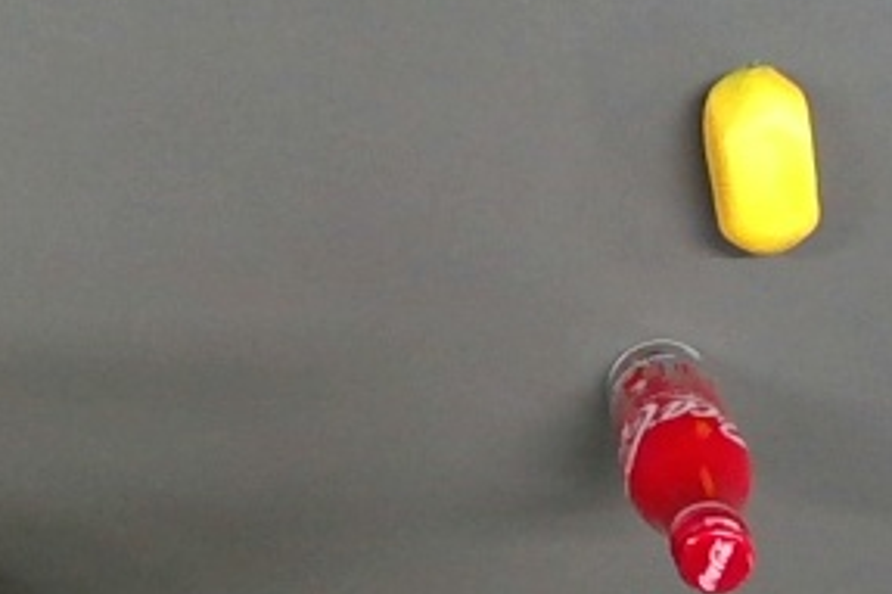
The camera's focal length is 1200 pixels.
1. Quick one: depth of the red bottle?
46.3 cm
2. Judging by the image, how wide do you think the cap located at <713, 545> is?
2.8 cm
